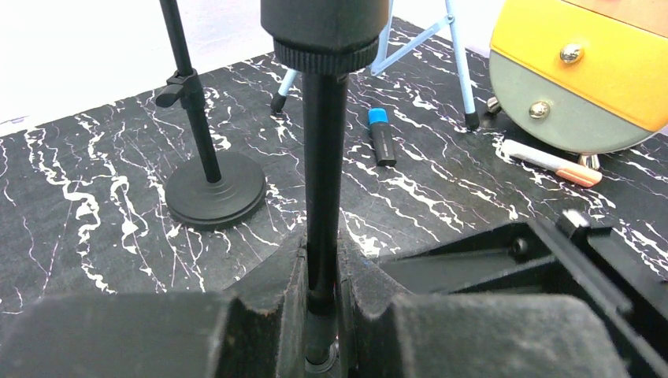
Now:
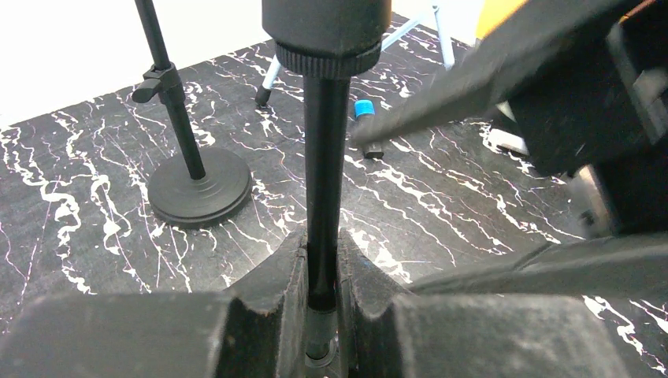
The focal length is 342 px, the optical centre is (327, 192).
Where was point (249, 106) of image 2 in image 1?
[264, 112]
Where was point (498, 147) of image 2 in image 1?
[511, 158]
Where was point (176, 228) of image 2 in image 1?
[191, 230]
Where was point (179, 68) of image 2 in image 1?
[199, 74]
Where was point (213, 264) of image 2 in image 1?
[226, 266]
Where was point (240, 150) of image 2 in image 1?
[255, 154]
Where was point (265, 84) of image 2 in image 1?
[281, 91]
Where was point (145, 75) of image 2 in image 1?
[168, 81]
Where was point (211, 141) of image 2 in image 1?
[227, 145]
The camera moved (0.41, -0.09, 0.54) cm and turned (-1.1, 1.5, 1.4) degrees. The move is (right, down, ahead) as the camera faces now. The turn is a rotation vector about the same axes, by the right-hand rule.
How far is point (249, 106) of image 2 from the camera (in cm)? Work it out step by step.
In image 1: (264, 112)
Lens distortion: small
With the camera's turn undone = (264, 112) rotated by (1.1, -1.5, -1.4) degrees = (252, 106)
Shift in x = 252 - 249 = 3 px, too small to triangulate
Depth ≈ 49.4 cm
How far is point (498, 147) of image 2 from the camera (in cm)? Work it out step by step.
In image 1: (511, 158)
Lens distortion: small
With the camera's turn undone = (511, 158) rotated by (1.1, -1.5, -1.4) degrees = (499, 148)
Shift in x = 499 - 498 = 1 px, too small to triangulate
Depth ≈ 45.7 cm
